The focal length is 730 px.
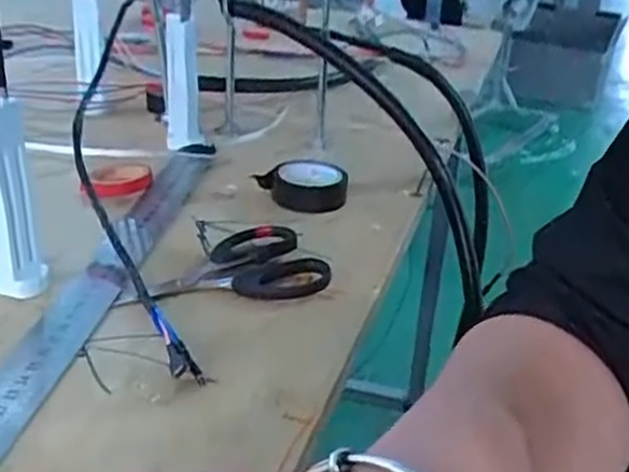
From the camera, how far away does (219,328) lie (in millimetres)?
366

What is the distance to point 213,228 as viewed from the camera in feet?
1.52

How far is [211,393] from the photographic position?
0.32 meters

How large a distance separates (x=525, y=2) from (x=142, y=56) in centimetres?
218.1

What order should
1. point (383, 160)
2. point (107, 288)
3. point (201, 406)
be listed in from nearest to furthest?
point (201, 406) → point (107, 288) → point (383, 160)

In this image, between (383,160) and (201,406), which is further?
(383,160)

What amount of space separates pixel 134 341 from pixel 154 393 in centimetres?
4.1

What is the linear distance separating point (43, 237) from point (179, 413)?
20.5 centimetres

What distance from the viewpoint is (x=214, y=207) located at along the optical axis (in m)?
0.50

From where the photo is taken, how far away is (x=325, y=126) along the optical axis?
2.083ft

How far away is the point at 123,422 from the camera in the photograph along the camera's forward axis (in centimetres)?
29.7

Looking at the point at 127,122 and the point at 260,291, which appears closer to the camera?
the point at 260,291

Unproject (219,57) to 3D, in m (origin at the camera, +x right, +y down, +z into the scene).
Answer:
(-0.114, -0.213, 0.884)

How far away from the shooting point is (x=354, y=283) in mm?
412

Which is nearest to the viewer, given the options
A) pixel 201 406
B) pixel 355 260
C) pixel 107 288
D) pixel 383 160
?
pixel 201 406

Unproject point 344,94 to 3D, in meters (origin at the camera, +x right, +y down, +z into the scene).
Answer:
(0.027, -0.130, 0.670)

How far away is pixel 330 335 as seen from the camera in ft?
1.19

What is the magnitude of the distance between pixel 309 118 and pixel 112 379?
38.1 cm

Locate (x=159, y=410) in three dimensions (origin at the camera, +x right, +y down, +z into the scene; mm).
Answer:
(-64, 72, 309)

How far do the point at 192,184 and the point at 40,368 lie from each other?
0.703ft

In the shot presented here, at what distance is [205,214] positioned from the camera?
48.1 centimetres

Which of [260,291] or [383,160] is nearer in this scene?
[260,291]

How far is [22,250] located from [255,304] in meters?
0.12
